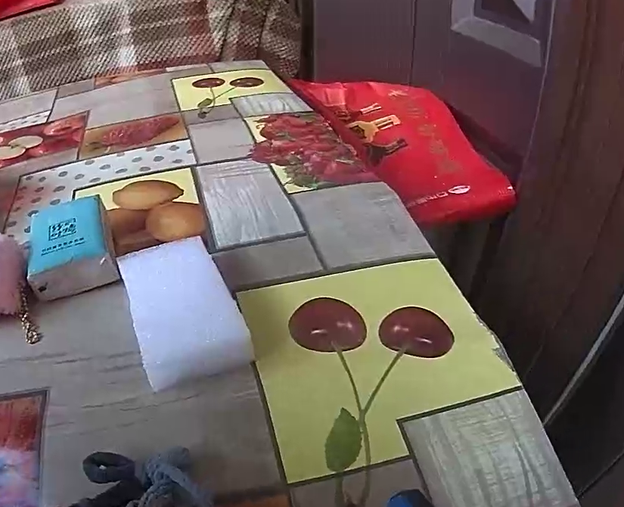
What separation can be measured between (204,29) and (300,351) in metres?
0.60

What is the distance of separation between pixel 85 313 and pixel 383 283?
0.17m

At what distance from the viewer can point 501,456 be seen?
18.2 cm

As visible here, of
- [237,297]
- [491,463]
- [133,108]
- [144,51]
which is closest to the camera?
[491,463]

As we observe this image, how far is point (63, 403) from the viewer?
0.617 ft

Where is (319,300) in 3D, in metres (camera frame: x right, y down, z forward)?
(0.004, 0.025, 0.254)

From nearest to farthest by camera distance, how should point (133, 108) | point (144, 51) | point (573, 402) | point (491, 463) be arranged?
point (491, 463) < point (573, 402) < point (133, 108) < point (144, 51)

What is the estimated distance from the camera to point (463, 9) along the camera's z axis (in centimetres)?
60.3

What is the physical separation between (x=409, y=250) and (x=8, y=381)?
0.24m

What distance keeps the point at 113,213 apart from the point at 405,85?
628mm

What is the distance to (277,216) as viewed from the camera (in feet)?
1.02

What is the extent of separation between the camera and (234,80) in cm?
54.9

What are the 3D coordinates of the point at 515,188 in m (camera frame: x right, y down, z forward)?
(0.268, -0.094, 0.568)

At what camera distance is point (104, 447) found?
0.17 m

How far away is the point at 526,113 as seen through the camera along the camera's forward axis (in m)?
0.53

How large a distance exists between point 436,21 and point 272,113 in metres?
0.40

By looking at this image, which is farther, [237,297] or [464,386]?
[237,297]

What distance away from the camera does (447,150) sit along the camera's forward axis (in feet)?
2.12

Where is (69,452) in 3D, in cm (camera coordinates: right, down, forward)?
(-10.3, 8.4, 16.8)

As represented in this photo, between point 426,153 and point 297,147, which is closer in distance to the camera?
point 297,147

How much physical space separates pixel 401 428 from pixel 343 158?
9.71 inches

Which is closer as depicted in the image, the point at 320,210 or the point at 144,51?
the point at 320,210

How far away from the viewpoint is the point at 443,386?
21.1 cm
